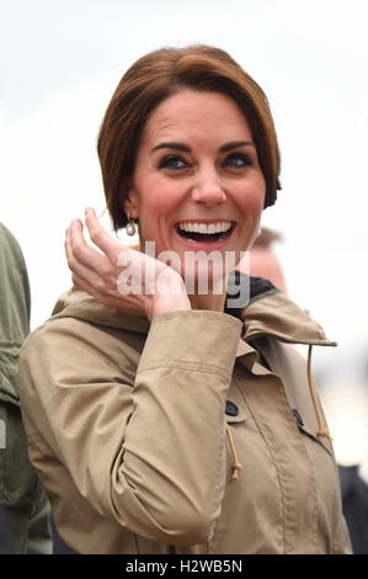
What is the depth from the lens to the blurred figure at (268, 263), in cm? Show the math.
Edge pixels: (271, 229), (277, 288)
True span across the view ≈ 25.4 cm
Apparent span = √((277 - 271)² + (288 - 229)²) = 59 px
Focal length ≈ 1810 px
Distance from the camera = focal length × true span / apparent span = 1810 × 25.4 / 59 = 779.2 cm
